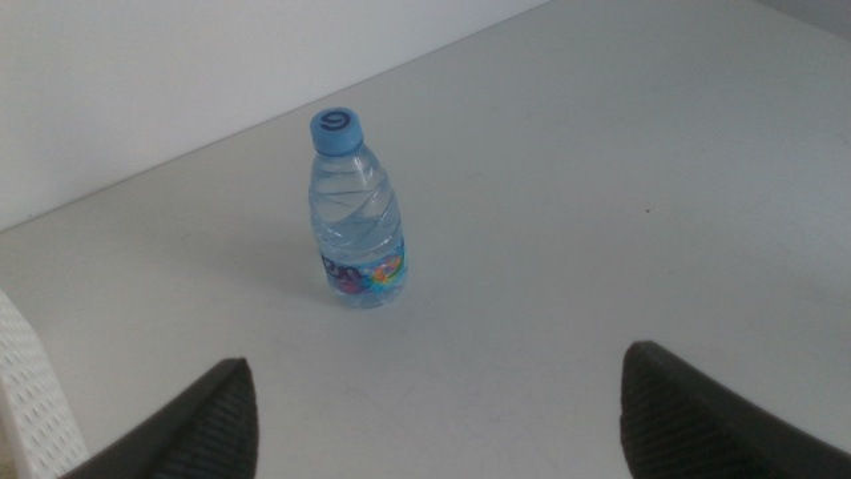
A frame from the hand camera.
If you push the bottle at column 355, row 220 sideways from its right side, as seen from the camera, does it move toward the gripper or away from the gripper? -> away from the gripper
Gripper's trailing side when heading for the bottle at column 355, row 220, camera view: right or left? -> right
